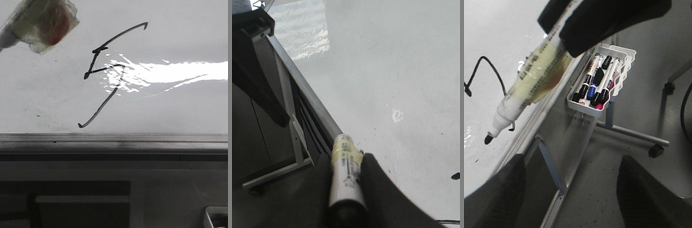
> Say how far the tool tip is from the marker near (x=527, y=92). Measure in mm.
70 millimetres
